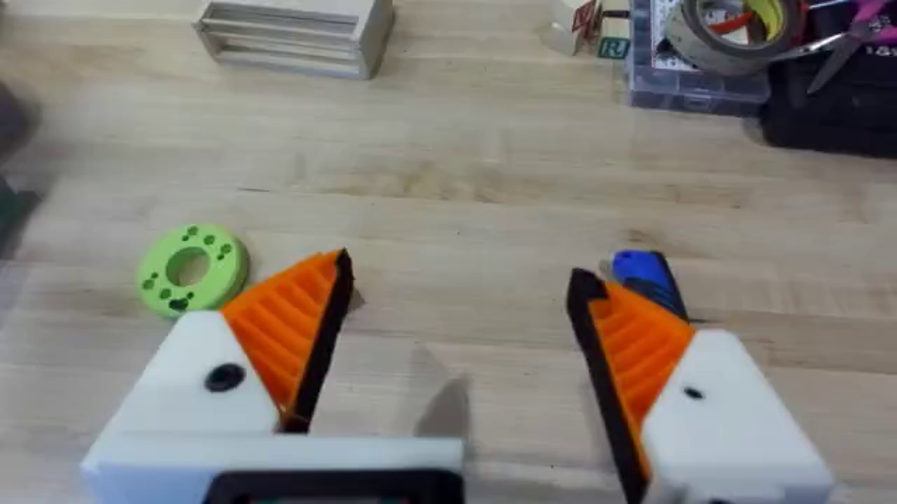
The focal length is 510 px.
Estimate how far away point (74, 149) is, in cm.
52.8
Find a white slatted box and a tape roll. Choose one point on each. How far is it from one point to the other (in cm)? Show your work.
White slatted box: pixel (293, 28), depth ≈ 54.5 cm
Tape roll: pixel (729, 28), depth ≈ 51.5 cm
Difference across the image ≈ 44.8 cm
Depth difference = 54.5 − 51.5 = 3.0 cm
Total distance = √(difference across the image² + depth difference²) = √(44.8² + 3.0²) = 44.9 cm
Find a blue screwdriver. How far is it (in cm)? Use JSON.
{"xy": [645, 273], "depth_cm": 40.8}
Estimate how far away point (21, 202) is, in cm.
49.3
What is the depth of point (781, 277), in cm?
44.0
